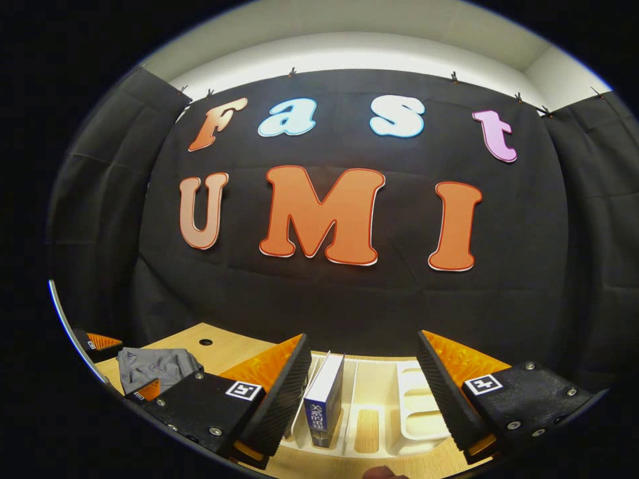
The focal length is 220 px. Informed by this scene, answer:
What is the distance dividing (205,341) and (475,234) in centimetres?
102.6

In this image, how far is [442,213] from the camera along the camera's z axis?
0.53m

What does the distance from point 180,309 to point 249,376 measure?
40.22 inches

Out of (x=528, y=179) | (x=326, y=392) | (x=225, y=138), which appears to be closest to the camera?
(x=326, y=392)

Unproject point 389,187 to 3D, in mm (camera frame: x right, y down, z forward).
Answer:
(190, -166, 557)

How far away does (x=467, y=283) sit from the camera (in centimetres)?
52.0

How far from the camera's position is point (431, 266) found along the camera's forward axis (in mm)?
541

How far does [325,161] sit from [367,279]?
0.41 m

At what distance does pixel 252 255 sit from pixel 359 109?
0.65 meters

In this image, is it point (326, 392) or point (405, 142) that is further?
point (405, 142)

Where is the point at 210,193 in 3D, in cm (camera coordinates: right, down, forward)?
(-40.2, -18.6, 68.9)

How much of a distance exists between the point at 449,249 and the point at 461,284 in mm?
133

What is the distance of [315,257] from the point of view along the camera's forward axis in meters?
0.61

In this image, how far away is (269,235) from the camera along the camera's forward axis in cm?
63.6

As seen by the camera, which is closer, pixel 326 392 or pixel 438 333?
pixel 326 392

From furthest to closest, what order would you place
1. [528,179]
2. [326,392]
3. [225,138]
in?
[225,138] > [528,179] > [326,392]

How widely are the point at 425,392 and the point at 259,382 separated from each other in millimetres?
338

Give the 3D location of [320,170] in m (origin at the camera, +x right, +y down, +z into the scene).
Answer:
(-0.003, -0.230, 0.600)

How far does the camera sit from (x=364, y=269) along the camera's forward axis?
22.97 inches

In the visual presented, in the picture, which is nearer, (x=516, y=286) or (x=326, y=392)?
(x=326, y=392)

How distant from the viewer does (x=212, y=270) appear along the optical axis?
2.370 feet

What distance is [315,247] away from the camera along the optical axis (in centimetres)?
60.4

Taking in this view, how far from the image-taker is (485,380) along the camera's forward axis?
0.05 metres
